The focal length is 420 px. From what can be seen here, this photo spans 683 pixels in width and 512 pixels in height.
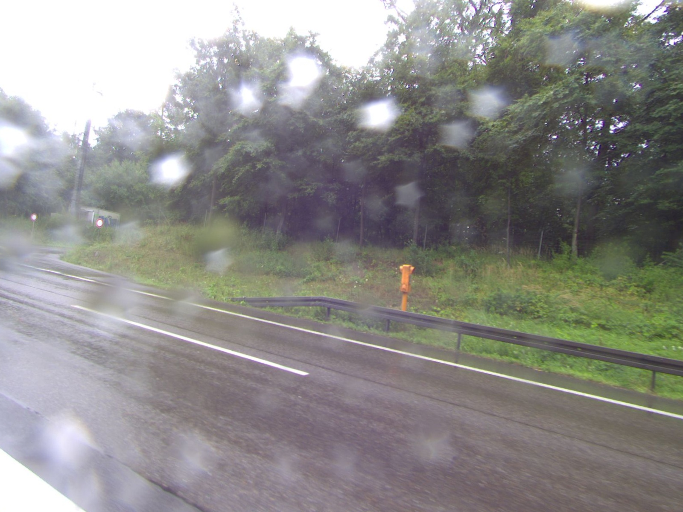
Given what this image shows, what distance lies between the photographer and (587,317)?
12037 mm

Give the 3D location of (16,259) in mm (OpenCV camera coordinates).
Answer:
(-11497, 115, 14464)

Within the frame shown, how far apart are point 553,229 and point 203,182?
22.8 meters

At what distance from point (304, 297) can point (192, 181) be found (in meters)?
18.1

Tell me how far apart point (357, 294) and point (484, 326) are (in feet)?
18.6

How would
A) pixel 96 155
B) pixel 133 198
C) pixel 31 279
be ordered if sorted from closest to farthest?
pixel 31 279 < pixel 133 198 < pixel 96 155

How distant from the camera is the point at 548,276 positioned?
50.0 feet

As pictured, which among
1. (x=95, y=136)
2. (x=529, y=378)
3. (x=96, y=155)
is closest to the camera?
(x=529, y=378)

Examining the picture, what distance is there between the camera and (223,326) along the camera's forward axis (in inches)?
354

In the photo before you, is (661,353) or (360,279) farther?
(360,279)

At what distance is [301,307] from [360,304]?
8.83 ft

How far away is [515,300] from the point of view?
42.9ft

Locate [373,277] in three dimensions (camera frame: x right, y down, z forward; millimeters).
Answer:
(1276, 839, 16798)

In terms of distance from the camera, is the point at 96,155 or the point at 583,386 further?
the point at 96,155

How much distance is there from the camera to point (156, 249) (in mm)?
22277

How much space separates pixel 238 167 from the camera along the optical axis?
21.1 meters

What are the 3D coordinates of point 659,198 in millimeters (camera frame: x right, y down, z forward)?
(12977, -2240, 17764)

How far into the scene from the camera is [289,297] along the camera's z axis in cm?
1359

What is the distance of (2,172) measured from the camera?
125ft

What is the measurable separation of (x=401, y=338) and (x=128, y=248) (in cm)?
1776

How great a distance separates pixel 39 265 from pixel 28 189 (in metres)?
34.8

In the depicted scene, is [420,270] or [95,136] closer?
[420,270]

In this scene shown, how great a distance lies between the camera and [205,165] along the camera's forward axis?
2821cm
